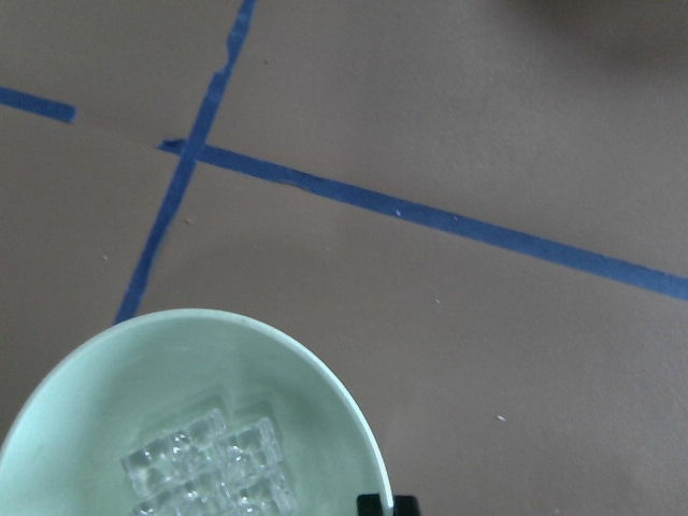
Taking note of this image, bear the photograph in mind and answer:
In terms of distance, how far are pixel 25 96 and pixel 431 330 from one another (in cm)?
25.5

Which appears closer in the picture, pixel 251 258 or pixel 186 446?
pixel 186 446

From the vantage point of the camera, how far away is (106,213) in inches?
10.15

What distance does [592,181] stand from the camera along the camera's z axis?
234mm

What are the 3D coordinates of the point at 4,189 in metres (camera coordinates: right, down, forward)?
(-0.184, -0.036, 0.268)

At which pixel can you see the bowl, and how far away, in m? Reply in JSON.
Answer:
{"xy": [87, 409], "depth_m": 0.197}

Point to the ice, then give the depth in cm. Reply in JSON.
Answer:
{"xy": [211, 468], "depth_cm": 21.2}

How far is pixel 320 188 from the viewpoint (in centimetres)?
24.6

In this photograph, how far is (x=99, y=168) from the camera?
0.866ft

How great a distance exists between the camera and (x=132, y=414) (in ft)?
0.678

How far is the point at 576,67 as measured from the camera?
24.4cm

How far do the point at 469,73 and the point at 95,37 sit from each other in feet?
0.678

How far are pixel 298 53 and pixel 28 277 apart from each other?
0.183 meters

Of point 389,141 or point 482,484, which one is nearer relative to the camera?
point 482,484

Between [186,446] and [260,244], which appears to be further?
[260,244]

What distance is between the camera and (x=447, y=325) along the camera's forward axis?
22.9 cm

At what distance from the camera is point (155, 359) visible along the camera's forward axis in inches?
7.99

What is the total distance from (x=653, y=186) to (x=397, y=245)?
0.398ft

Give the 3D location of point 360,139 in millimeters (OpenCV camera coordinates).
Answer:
(8, -59, 249)
